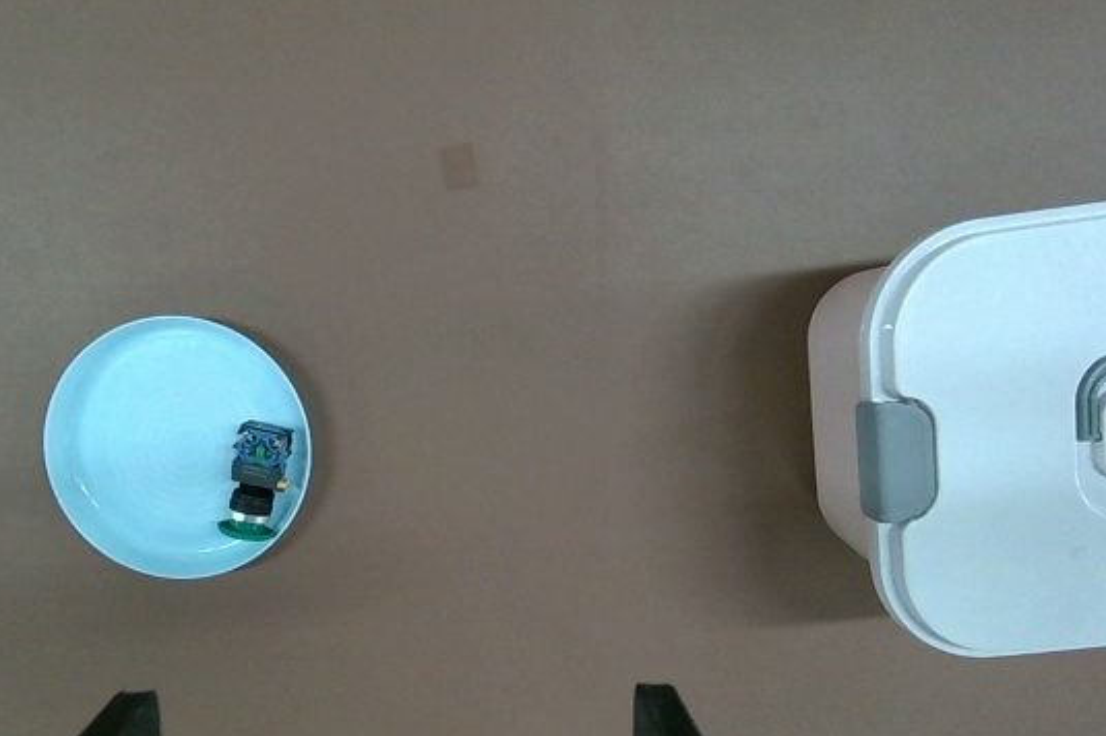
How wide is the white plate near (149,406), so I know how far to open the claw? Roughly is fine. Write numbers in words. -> eighteen centimetres
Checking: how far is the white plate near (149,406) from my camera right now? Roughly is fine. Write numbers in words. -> fifty-six centimetres
